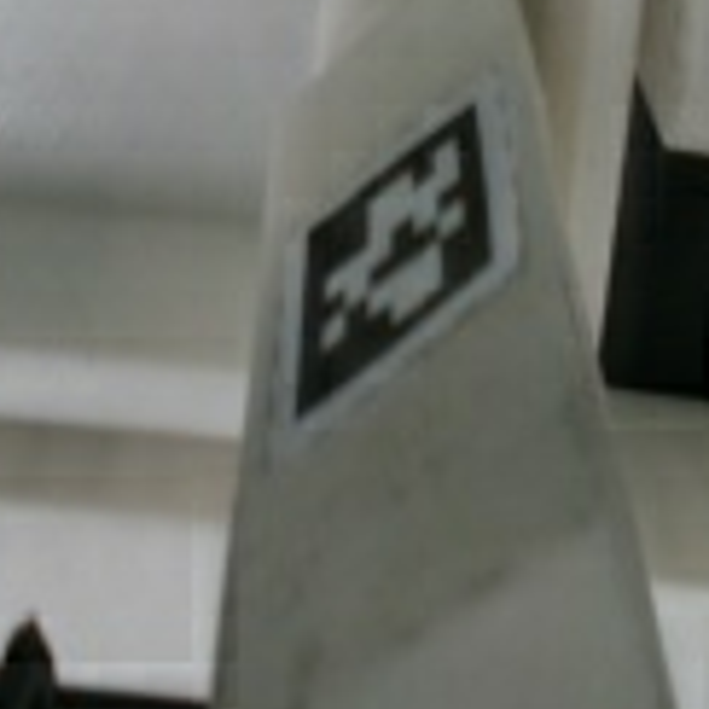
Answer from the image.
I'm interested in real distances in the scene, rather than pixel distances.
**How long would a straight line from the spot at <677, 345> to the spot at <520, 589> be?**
11.4cm.

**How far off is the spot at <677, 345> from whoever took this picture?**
16.5cm.

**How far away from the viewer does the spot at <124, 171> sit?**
15.0cm.

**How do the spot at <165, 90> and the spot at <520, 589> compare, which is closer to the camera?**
The spot at <520, 589>.

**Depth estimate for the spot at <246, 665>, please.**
7.0cm.

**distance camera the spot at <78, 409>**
13.6cm.

